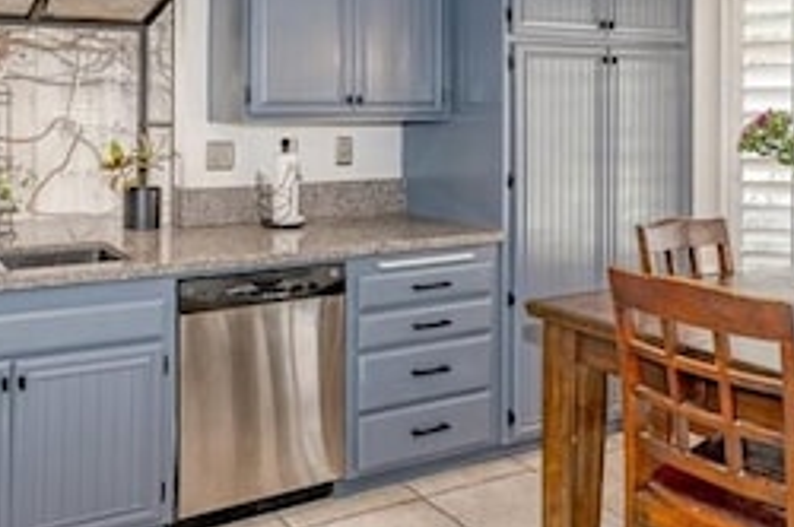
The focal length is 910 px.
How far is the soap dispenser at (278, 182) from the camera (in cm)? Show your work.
Opposite edges: (282, 137), (287, 228)
True size ≈ 37.7 cm
Apparent size = sqrt((287 - 282)^2 + (228 - 137)^2) = 91 px
Distance from the camera = focal length * true size / apparent size = 910 * 37.7 / 91 = 377.0 cm
